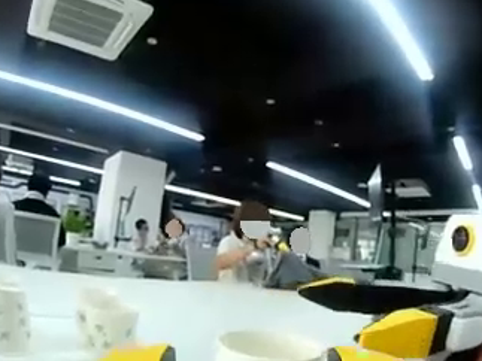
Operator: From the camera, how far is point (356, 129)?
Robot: About 3.77 metres.
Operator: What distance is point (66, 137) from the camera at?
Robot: About 4.94 metres from the camera.
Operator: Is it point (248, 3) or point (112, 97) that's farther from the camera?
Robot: Probably point (112, 97).
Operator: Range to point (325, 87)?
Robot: 3.07 metres, roughly.
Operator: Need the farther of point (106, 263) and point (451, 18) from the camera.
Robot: I think point (106, 263).
